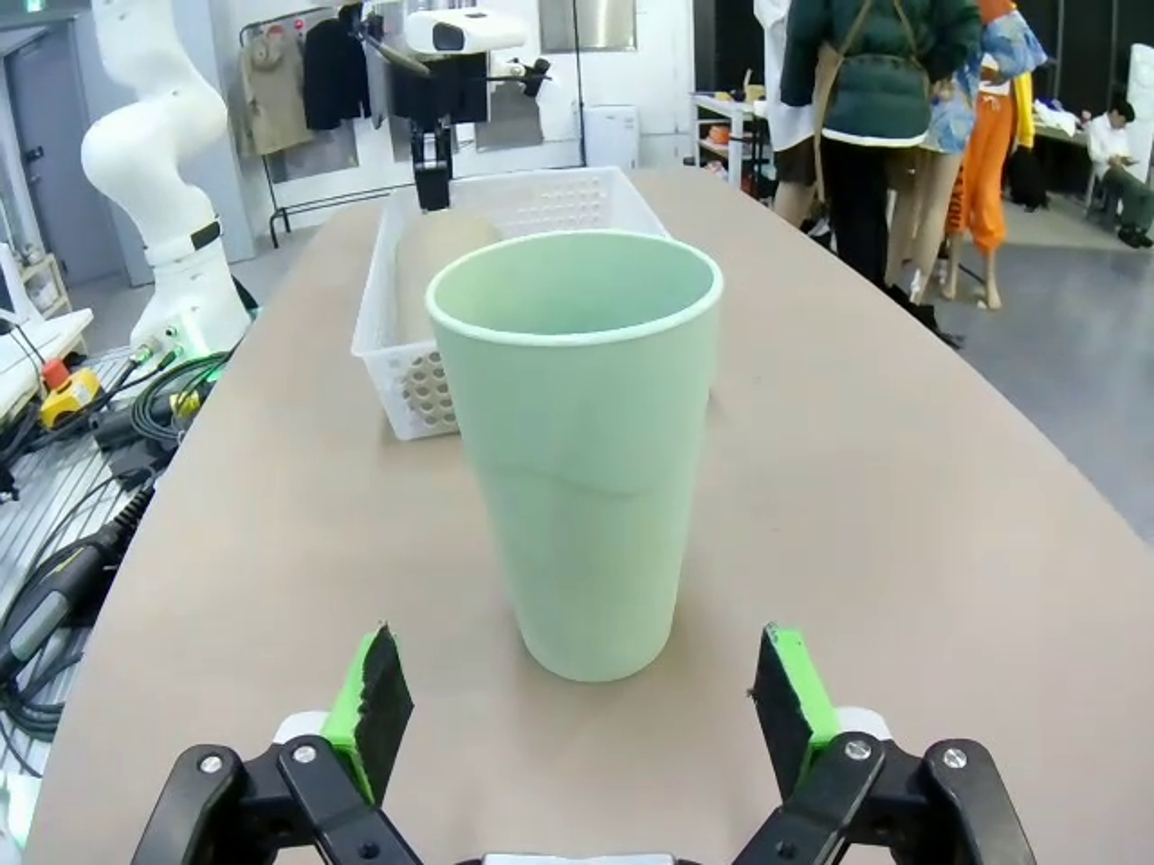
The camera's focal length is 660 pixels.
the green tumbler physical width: 7.4 cm
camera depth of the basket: 35.0 cm
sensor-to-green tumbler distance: 18.3 cm
